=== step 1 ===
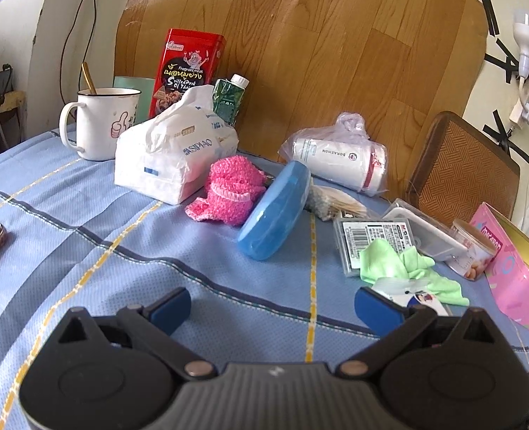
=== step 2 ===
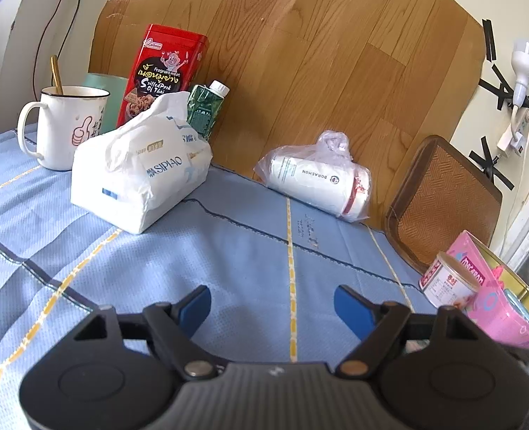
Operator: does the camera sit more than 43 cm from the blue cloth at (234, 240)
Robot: no
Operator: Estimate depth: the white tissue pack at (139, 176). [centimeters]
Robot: about 17.7 cm
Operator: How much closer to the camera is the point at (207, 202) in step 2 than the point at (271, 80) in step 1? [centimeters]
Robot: 16.4 cm
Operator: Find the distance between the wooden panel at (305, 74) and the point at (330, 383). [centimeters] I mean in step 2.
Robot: about 45.4 cm
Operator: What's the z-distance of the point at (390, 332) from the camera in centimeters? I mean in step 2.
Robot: about 7.1 cm
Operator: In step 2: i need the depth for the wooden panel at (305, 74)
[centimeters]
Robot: about 40.2 cm
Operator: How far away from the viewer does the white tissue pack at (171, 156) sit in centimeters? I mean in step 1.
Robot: about 21.8 cm
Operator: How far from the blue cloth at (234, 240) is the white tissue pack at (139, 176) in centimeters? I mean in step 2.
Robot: about 10.3 cm
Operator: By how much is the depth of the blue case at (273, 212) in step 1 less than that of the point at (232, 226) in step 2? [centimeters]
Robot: 7.1 cm
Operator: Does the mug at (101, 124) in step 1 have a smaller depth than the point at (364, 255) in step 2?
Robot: yes
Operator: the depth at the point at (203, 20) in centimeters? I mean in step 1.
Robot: about 38.5 cm
